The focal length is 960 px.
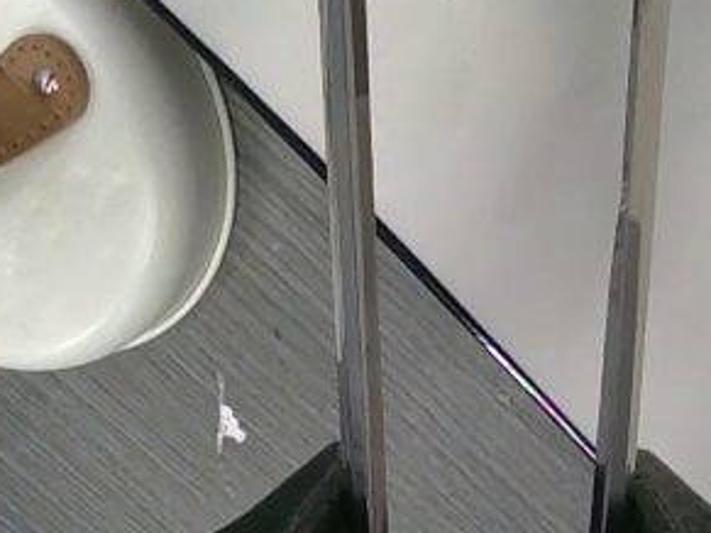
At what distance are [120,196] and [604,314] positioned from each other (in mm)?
108

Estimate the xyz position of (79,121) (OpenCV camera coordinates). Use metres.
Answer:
(-0.057, -0.030, 0.217)

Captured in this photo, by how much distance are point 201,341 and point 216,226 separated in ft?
0.113

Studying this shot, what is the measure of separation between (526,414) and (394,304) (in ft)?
0.136

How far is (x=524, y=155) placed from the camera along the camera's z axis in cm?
19.5

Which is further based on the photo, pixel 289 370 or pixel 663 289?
pixel 289 370

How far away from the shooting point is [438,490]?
0.243m

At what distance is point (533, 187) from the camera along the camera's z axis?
0.644 ft

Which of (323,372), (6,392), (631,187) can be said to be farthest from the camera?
(6,392)

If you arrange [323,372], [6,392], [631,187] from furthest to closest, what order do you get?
[6,392] > [323,372] > [631,187]

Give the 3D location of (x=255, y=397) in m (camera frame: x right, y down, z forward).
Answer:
(-0.025, 0.034, 0.253)

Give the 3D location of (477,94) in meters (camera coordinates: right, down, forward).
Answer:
(0.025, -0.034, 0.195)

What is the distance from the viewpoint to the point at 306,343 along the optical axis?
243mm

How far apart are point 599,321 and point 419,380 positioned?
0.176 feet

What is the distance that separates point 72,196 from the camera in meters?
0.224

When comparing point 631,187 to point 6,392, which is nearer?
point 631,187

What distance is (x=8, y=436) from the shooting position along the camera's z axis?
0.937 feet

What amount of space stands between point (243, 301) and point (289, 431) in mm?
36

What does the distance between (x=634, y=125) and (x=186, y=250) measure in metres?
0.104

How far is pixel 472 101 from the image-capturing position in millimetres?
196

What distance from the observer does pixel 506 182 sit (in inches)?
7.78

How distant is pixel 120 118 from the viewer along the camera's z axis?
21.4cm
